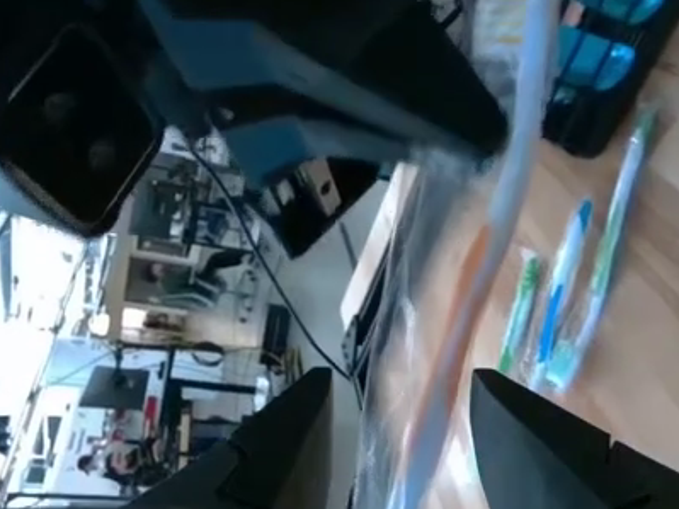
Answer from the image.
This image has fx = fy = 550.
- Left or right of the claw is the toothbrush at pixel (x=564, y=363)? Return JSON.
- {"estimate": "right"}
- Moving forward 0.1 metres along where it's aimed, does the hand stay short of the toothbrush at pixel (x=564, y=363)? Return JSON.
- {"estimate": true}
